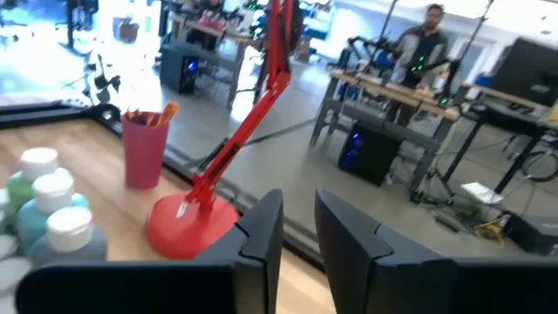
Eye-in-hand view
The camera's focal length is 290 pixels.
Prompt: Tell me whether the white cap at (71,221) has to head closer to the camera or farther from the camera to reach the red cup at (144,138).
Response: farther

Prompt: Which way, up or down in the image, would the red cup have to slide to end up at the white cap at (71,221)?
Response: down

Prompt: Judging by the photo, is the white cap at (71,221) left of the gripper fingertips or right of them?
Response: left

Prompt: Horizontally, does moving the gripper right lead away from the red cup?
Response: yes

